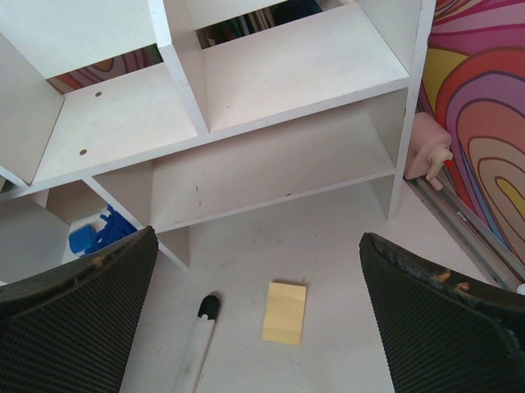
The real-world distance between the pink bottle at (429, 151) and the yellow note at (285, 306) is approximately 30cm.
In terms of distance to the camera, between the yellow note and the bookshelf at (294, 110) the larger belongs to the yellow note.
Measured along its longest side, the yellow note is about 7cm.
A grasp on the yellow note requires a jaw opening of about 5cm.
